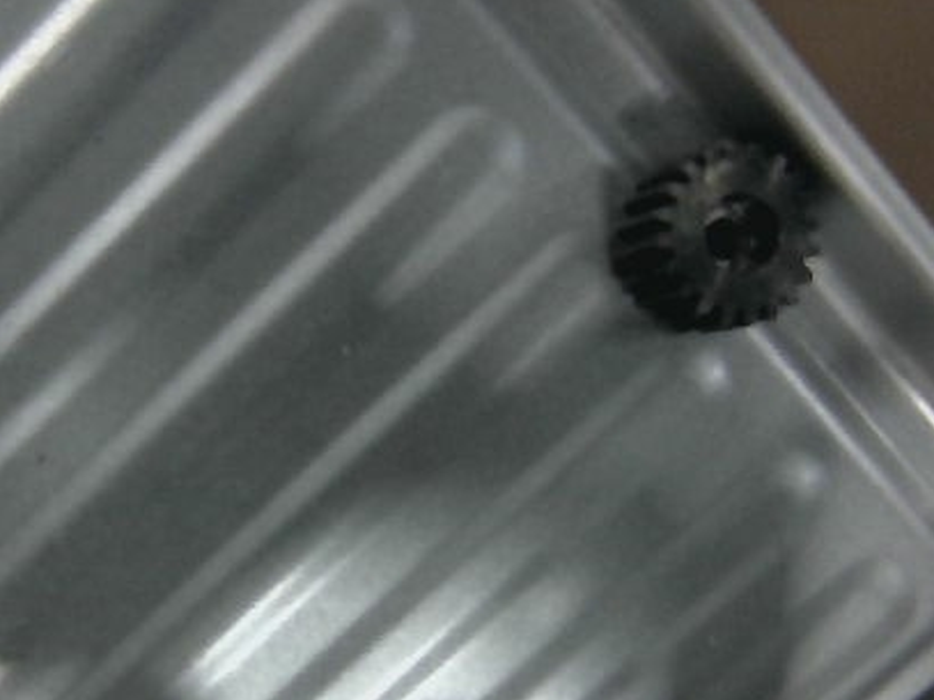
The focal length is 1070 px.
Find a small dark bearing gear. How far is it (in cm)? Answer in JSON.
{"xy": [714, 246], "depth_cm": 12.6}
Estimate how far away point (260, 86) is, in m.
0.128
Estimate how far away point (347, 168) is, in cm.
13.0
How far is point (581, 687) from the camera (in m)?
0.145
